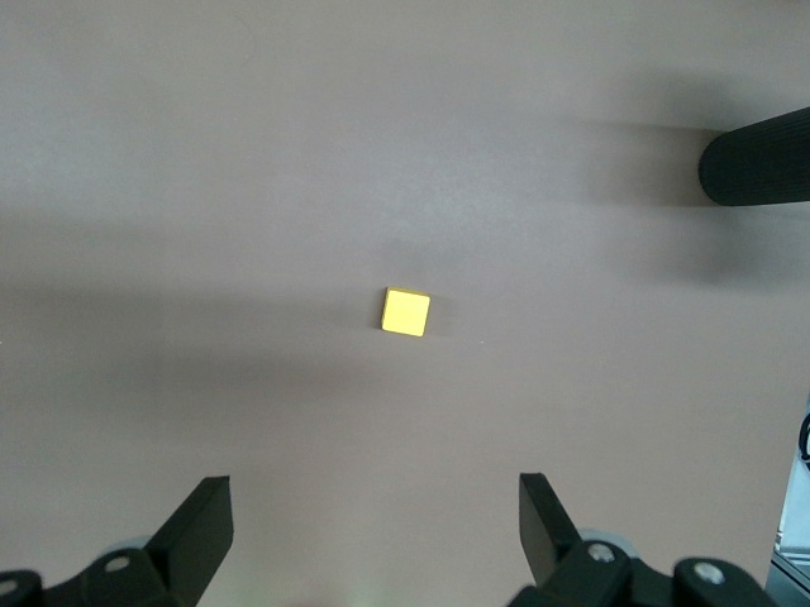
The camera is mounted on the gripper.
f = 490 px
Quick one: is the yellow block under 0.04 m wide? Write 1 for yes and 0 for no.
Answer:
0
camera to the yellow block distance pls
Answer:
0.587 m.
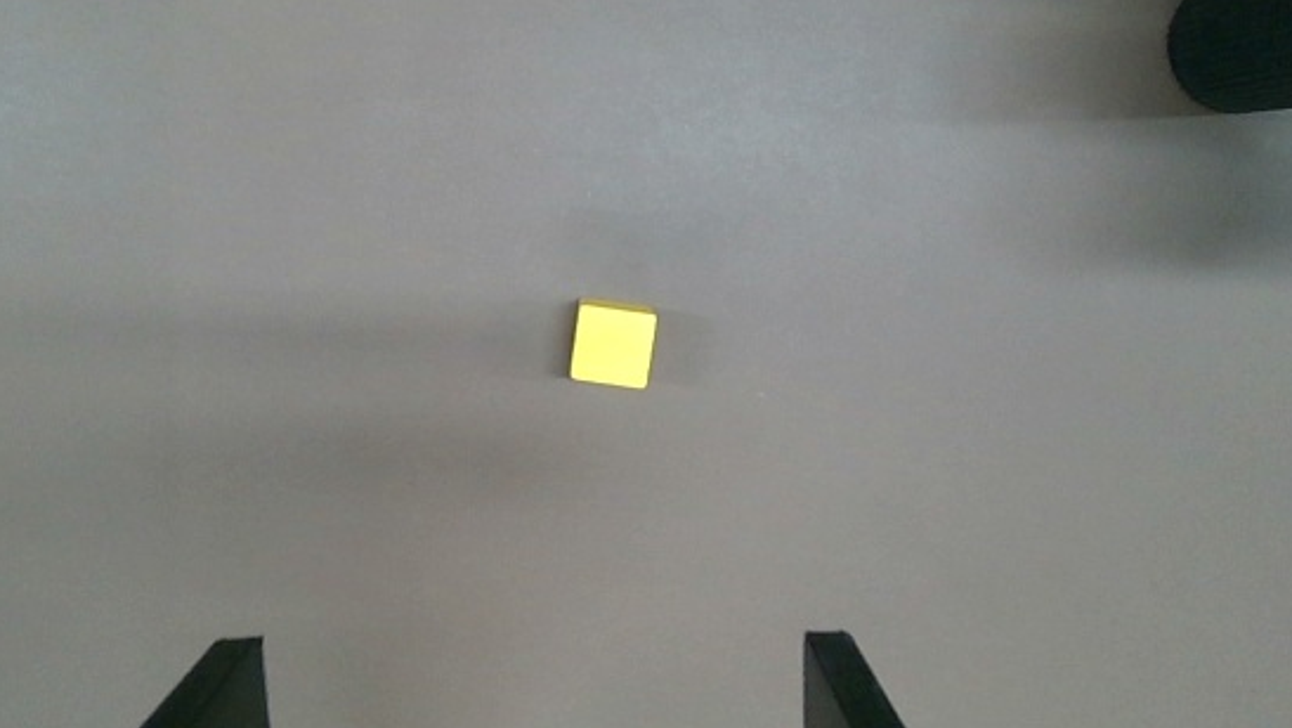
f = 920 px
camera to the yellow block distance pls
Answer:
0.589 m.
